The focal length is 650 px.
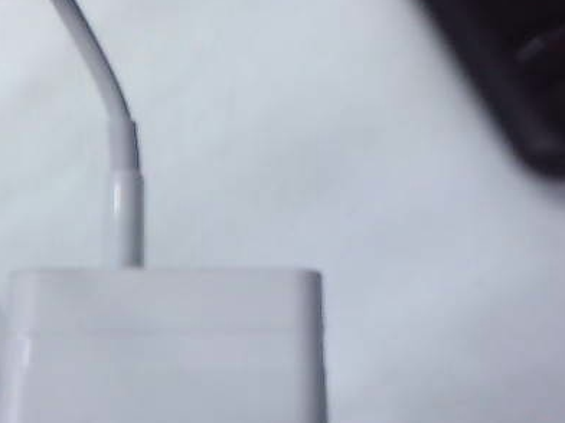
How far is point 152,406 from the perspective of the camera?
0.248 ft

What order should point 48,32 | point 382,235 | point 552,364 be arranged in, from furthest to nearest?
1. point 48,32
2. point 382,235
3. point 552,364

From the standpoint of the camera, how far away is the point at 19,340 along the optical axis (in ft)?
0.256

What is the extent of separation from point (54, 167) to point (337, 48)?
0.417ft

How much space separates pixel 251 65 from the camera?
0.269m

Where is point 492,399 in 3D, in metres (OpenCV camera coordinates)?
(0.064, 0.058, 0.207)

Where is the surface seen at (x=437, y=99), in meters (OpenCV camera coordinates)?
(0.057, -0.041, 0.247)

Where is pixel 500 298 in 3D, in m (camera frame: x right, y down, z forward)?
(0.070, 0.028, 0.218)

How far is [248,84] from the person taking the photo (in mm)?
266

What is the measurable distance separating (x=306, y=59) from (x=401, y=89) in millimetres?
40

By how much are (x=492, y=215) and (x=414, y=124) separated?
0.044 meters

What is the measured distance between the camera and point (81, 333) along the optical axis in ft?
0.255

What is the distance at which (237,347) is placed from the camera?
0.079 metres

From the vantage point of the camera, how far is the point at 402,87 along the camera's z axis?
9.92 inches

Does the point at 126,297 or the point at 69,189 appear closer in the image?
the point at 126,297

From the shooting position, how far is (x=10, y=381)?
0.077m

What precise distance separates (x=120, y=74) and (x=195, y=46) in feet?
0.114

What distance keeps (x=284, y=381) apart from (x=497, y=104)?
0.162 metres

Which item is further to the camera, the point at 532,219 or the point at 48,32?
the point at 48,32

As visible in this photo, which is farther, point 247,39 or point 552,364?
point 247,39

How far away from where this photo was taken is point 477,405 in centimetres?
20.8

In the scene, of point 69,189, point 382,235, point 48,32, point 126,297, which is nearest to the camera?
point 126,297

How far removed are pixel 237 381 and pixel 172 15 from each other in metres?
0.238
